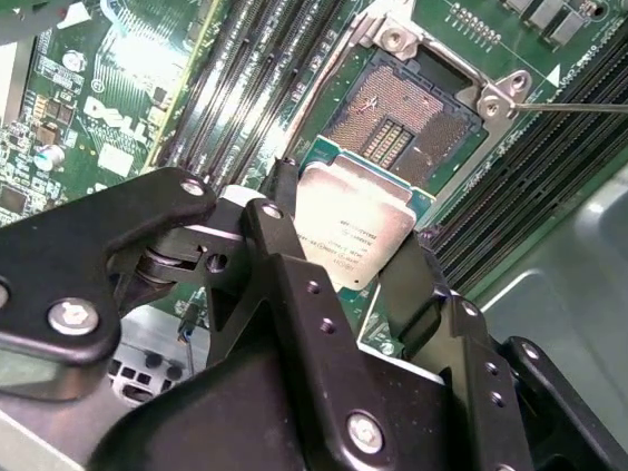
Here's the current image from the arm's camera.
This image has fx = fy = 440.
Input: The cpu near <357, 228> vs the surface at <298, 385>: is the first one nearer the camera?
A) No
B) Yes
Output: A) No
Input: depth of the surface at <360, 288>
A) 23.4 cm
B) 16.2 cm
Output: B) 16.2 cm
Input: What is the depth value of the surface at <243, 420>?
A) 6.0 cm
B) 11.6 cm
Output: A) 6.0 cm
Input: Depth-wise, the surface at <465, 292> or the surface at <382, 376>: which comes first?
A) the surface at <382, 376>
B) the surface at <465, 292>
Output: A) the surface at <382, 376>
Input: Find the distance between the surface at <213, 449> and the camera.
A) 9.0 cm
B) 3.3 cm
C) 14.8 cm
D) 5.5 cm
Output: D) 5.5 cm
